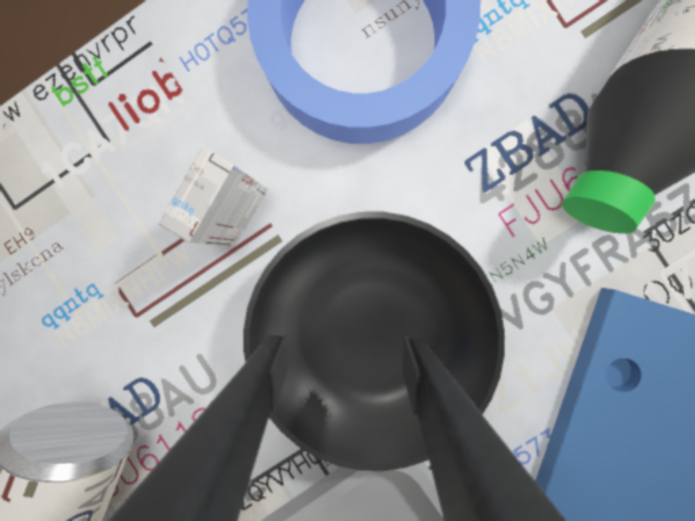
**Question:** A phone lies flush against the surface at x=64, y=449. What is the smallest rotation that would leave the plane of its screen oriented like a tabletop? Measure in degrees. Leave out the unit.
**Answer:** 90

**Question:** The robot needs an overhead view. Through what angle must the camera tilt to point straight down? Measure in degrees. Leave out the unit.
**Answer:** 3

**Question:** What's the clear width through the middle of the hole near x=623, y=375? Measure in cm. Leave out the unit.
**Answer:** 1.7

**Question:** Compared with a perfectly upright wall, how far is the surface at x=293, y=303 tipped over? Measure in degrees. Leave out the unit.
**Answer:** 54

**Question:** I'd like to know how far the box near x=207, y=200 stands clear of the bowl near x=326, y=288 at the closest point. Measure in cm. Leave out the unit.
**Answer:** 2.6

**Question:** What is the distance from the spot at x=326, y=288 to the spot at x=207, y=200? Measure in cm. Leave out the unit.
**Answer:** 7.4

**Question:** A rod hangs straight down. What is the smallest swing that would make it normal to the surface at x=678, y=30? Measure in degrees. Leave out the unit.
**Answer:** 54

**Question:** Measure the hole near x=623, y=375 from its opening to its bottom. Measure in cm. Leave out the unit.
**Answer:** 0.7

